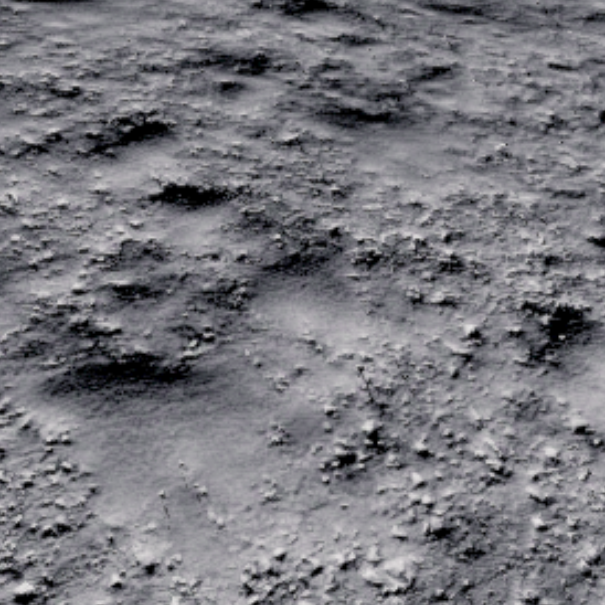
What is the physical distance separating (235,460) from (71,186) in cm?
283

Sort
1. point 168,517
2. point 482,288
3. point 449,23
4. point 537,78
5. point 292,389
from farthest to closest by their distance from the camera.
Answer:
point 449,23 → point 537,78 → point 482,288 → point 292,389 → point 168,517

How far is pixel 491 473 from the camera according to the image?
16.1ft

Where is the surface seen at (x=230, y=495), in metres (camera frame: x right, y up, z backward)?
(-0.44, -1.08, -4.43)

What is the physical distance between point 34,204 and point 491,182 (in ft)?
14.6

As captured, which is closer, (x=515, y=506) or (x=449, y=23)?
(x=515, y=506)

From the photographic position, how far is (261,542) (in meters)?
4.29

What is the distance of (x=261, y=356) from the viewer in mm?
5140

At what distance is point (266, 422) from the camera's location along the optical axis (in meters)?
4.80

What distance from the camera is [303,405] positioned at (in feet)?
16.2

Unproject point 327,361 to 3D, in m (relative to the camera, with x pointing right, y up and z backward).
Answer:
(0.17, -0.37, -5.24)

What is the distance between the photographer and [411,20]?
32.0 ft

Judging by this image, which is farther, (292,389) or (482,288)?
(482,288)

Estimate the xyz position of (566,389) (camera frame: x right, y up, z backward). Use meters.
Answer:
(1.90, -0.57, -5.51)

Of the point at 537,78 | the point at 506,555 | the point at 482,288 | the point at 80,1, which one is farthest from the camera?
the point at 537,78

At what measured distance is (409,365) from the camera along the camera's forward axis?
211 inches

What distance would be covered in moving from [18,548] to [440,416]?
9.00 ft

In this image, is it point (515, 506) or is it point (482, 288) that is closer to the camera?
point (515, 506)

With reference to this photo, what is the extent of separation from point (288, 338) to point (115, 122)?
117 inches

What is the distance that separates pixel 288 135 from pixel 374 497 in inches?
150

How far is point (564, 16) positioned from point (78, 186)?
8900mm

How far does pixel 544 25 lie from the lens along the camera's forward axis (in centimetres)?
1070

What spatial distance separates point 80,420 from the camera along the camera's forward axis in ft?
14.9
